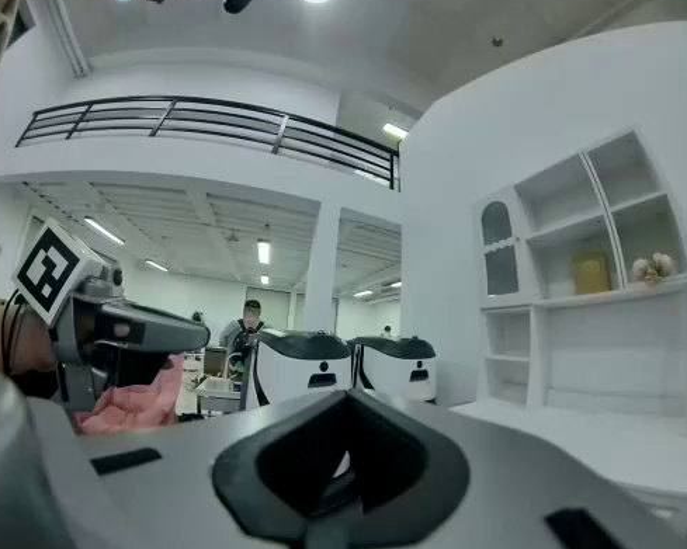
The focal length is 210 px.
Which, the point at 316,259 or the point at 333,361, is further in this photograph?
the point at 316,259

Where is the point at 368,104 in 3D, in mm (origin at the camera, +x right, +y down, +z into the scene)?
(451, -3134, 3350)

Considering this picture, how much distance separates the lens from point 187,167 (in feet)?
5.530

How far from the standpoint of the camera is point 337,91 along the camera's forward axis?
306.1 cm

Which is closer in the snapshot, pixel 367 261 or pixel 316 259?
pixel 316 259

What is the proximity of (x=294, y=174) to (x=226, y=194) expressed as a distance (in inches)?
28.53

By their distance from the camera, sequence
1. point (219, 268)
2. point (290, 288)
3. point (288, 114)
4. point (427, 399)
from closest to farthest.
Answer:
point (427, 399) < point (288, 114) < point (219, 268) < point (290, 288)

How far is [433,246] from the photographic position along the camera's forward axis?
6.045 feet

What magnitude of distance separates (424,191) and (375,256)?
1995 millimetres

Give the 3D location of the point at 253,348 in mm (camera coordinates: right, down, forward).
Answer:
(-532, 434, 1153)

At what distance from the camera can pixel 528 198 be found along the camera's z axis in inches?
36.72

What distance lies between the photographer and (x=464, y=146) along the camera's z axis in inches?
61.95

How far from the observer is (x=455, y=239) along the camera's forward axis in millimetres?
1587

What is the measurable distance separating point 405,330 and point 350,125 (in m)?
3.873

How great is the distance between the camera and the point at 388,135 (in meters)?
3.901

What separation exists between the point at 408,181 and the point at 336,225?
3.657 ft

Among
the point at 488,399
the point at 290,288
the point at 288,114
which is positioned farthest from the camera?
the point at 290,288

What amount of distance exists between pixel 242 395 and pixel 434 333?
1.518 metres

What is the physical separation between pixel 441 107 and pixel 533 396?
2.749 m

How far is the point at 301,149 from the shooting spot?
2.405 meters

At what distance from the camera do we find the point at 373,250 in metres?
3.767

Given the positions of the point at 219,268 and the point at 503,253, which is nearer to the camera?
the point at 503,253

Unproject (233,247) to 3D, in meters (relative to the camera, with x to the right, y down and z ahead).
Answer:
(-2.095, -0.530, 3.818)
